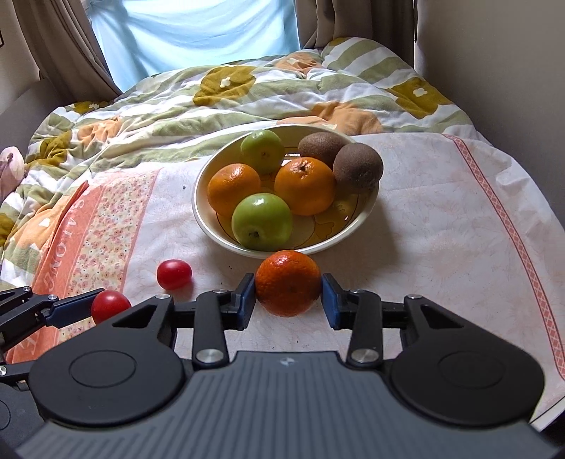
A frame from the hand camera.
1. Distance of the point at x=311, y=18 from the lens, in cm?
97.5cm
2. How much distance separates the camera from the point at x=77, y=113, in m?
0.986m
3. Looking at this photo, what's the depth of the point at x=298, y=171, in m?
0.245m
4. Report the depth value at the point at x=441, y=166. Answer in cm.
30.7cm
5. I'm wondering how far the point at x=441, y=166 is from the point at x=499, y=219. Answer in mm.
108mm
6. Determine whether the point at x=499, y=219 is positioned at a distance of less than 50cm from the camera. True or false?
true
